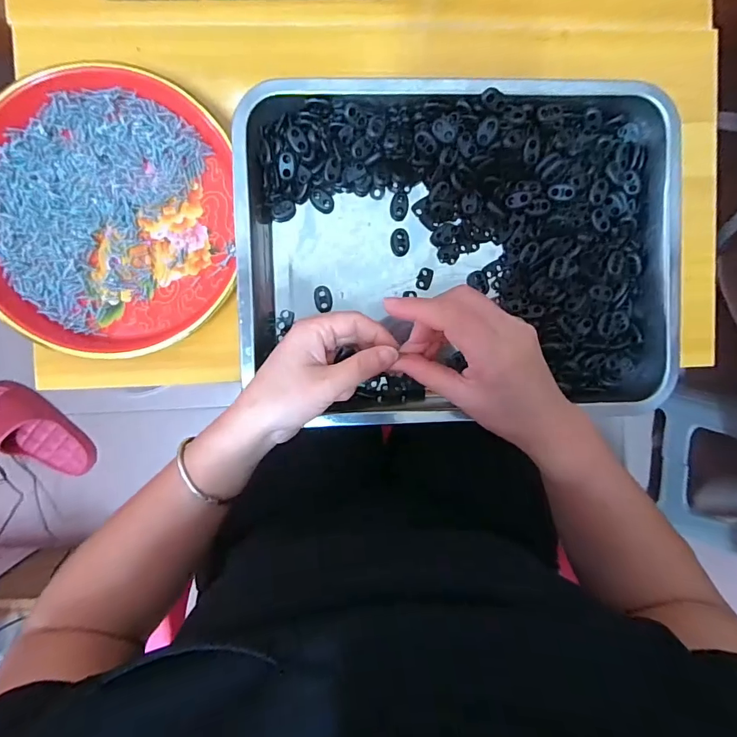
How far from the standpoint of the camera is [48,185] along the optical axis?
1.113 feet

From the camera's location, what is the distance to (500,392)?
25.9cm

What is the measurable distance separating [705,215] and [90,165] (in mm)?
546

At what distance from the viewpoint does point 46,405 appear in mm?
835

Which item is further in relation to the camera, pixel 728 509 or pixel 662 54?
pixel 728 509

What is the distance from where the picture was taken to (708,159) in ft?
1.34

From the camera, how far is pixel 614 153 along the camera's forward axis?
1.213ft

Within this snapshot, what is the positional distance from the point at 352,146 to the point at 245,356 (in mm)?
190

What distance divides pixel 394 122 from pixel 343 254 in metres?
0.11

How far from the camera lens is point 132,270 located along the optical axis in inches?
13.90

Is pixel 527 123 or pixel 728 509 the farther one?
pixel 728 509

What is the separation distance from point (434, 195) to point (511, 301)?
0.11 m

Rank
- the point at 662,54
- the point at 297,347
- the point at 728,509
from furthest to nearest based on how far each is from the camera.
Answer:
1. the point at 728,509
2. the point at 662,54
3. the point at 297,347

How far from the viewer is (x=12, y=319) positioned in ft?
1.06

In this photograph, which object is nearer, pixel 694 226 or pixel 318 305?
pixel 318 305

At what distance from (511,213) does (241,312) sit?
23.8 centimetres

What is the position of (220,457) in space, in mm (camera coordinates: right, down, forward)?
(-99, 59, 286)

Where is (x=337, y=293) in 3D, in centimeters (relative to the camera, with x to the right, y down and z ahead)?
(-2.8, -6.5, 37.0)

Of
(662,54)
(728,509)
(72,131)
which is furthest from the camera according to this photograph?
(728,509)

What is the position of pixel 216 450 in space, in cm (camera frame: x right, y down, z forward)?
(-10.2, 5.4, 28.8)

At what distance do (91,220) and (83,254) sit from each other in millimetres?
29

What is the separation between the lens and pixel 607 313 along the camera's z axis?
0.38 metres

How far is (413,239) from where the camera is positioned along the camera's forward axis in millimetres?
378
